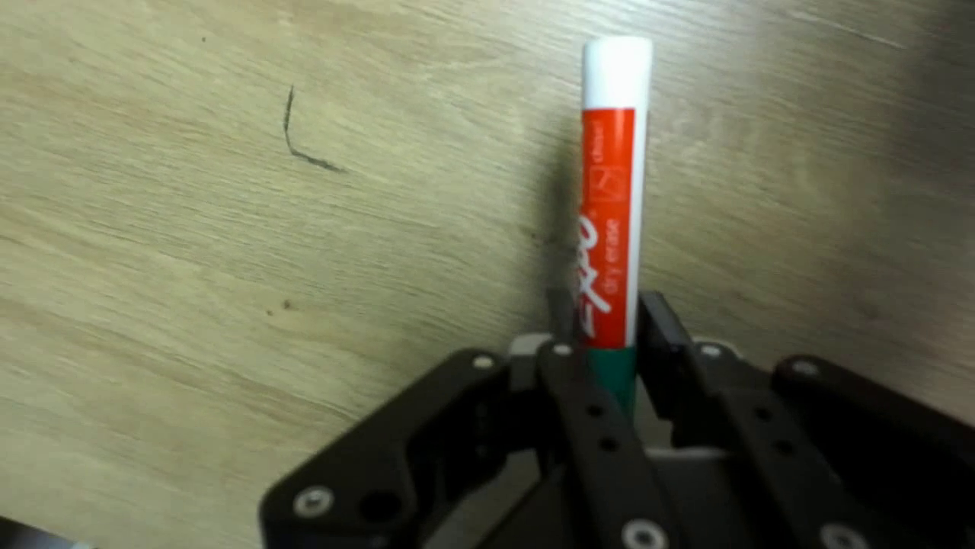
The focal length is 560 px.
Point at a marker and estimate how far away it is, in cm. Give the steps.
Position in the image: (608, 222)
Edges: (577, 223), (641, 226)
Apparent size = sqrt((641 - 577)^2 + (226 - 223)^2) = 64 px
Actual size: about 1.7 cm
Distance from the camera = focal length * actual size / apparent size = 560 * 1.7 / 64 = 14.9 cm
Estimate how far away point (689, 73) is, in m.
0.21
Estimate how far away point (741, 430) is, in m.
0.09
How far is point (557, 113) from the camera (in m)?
0.22
